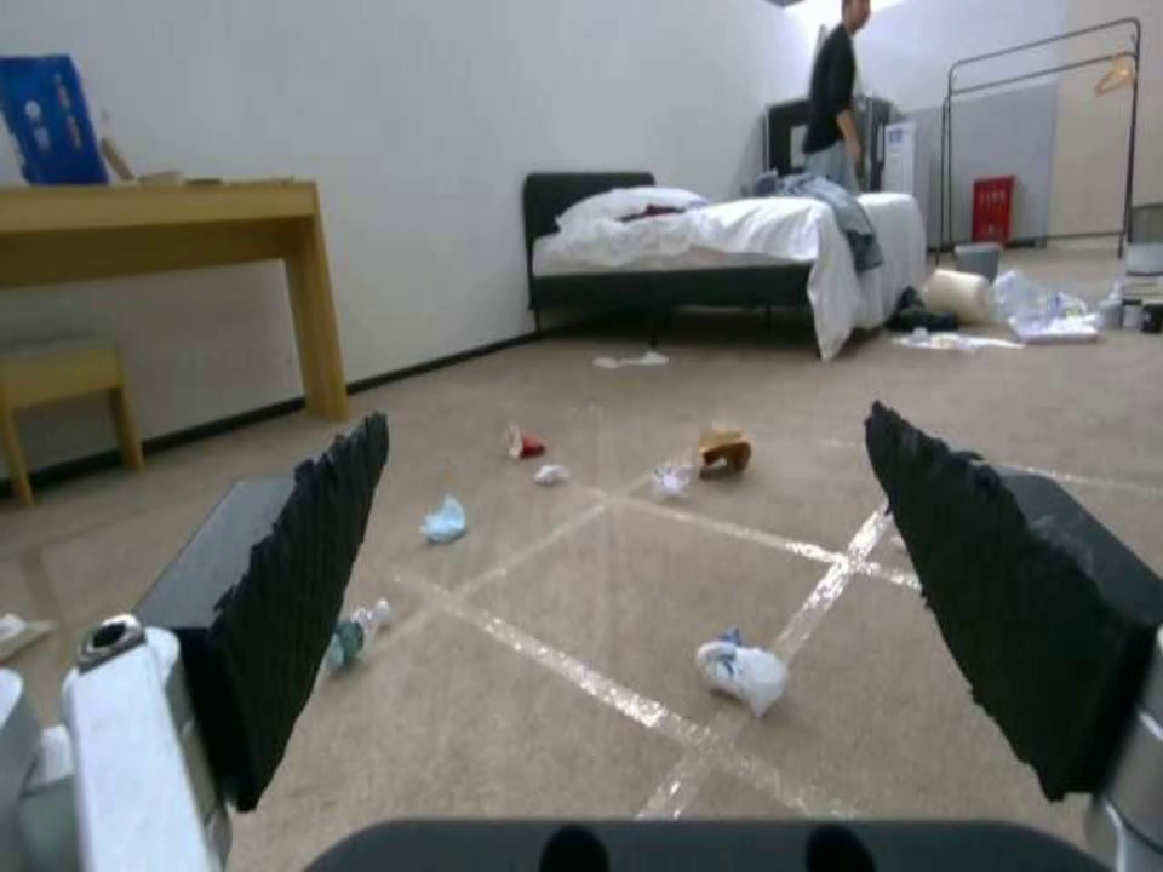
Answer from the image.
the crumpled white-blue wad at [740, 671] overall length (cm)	13.1
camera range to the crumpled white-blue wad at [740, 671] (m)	0.860
